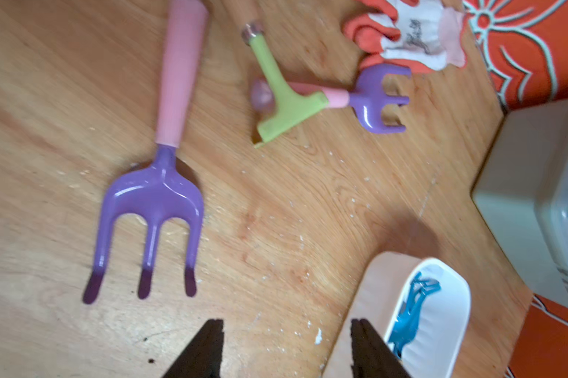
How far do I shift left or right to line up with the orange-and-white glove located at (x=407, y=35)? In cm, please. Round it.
It comes to 15cm to the right.
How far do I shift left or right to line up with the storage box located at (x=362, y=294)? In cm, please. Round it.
It comes to 10cm to the right.
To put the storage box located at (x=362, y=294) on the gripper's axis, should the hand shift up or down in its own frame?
You'd move down.
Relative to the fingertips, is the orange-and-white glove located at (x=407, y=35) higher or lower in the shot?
In the shot, the orange-and-white glove located at (x=407, y=35) appears higher than the fingertips.
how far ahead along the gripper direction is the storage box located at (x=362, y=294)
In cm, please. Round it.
The storage box located at (x=362, y=294): 16cm.
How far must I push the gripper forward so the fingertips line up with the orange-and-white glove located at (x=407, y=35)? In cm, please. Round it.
Looks like 29cm.
